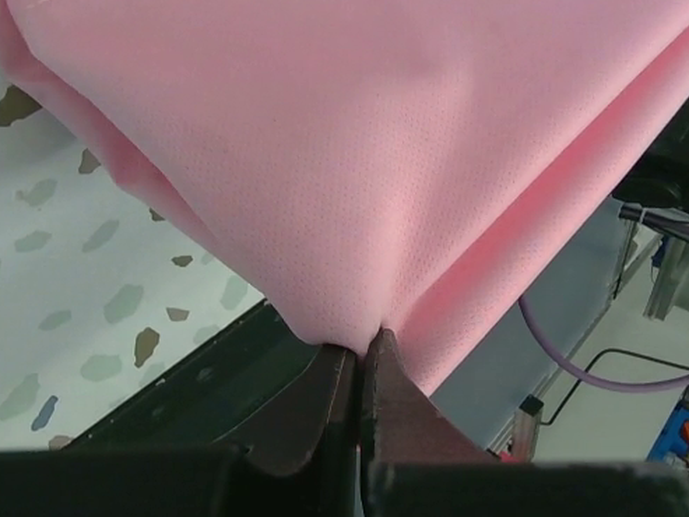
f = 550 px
The camera is separated from the surface at [394, 95] by 15 centimetres.
The camera is separated from the surface at [56, 350] by 23 centimetres.
The camera is separated from the surface at [232, 71] by 15 centimetres.
